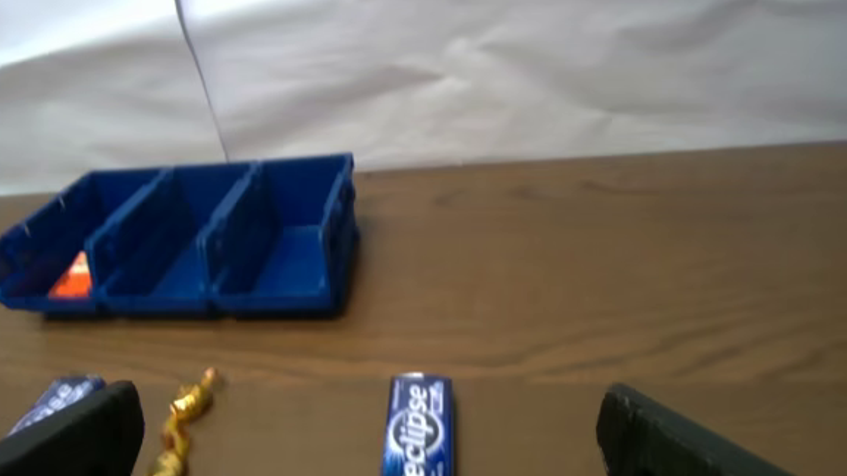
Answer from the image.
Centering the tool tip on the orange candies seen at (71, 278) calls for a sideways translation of 28.6 centimeters left.
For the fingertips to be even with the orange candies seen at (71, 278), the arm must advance 29.2 centimeters.
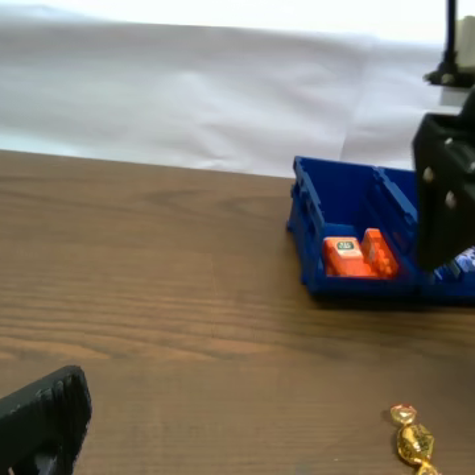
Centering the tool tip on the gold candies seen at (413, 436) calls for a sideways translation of 7.5 centimeters right.
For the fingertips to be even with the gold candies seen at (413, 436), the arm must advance 12.6 centimeters.
